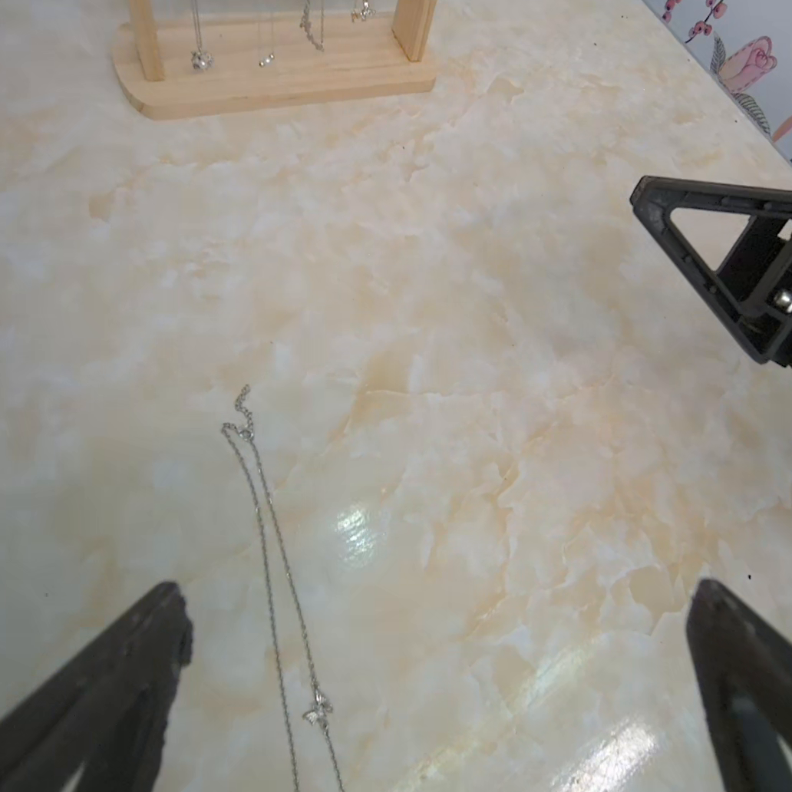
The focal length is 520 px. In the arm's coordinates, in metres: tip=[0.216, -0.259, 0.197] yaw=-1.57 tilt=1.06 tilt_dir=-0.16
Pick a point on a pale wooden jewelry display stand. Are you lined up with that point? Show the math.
Pale wooden jewelry display stand: at (374, 58)
Going straight down, the gripper lands at: (338, 649)
Gap right in the image ≈ -0.013 m (measured in the arm's xy plane; from this camera angle, the point appears right of the landing spot)
Gap up in the image ≈ 0.402 m
Image right, in the arm's axes = (cos(yaw), sin(yaw)) = (cos(-1.57), sin(-1.57)) = (0.001, -1.000)
Image up, in the arm's axes = (-sin(yaw), cos(yaw)) = (1.000, 0.001)
Move = gap right × image right + gap up × image up = -0.013 × (0.001, -1.000) + 0.402 × (1.000, 0.001) = (0.402, 0.013) m
Target = tip + move = (0.216, -0.259) + (0.402, 0.013) = (0.618, -0.246) m
Length of the move = √(0.402² + 0.013²) = 0.402 m
Lined up (within 0.02 m)? 0.402 ≥ 0.02, so no
